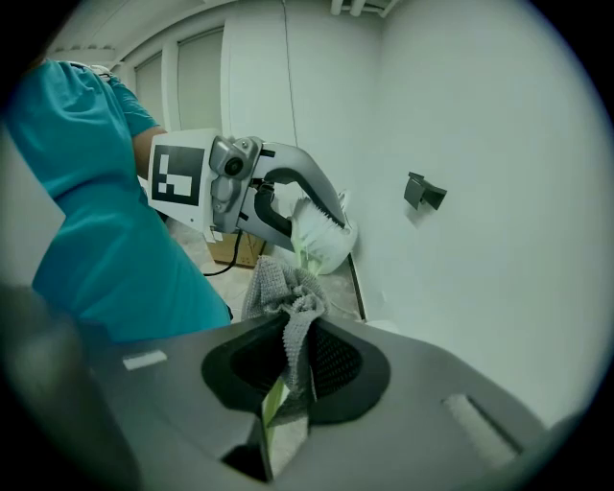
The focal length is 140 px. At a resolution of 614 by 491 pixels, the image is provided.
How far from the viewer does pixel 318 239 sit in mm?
129

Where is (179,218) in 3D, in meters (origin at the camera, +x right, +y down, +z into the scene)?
(-0.113, -0.022, 0.107)

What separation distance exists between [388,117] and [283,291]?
1341 millimetres

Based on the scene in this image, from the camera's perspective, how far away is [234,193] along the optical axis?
0.12 m

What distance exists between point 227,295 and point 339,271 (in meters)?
1.09

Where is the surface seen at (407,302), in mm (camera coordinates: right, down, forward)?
(539, 318, 638)

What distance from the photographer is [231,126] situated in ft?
3.91

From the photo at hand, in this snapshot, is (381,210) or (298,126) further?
(298,126)

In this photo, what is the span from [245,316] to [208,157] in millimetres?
129

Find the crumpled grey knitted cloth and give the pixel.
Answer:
(284,292)

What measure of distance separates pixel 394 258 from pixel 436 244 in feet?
1.00

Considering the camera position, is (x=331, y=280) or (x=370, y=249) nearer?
(x=370, y=249)

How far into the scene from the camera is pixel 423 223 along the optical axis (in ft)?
1.91

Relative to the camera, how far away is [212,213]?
13.1 centimetres

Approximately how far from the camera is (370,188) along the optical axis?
113.0 cm

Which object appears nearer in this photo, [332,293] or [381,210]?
[381,210]

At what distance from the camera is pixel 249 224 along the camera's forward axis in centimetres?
14.4

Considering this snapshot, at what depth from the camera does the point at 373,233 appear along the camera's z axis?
106.6 cm
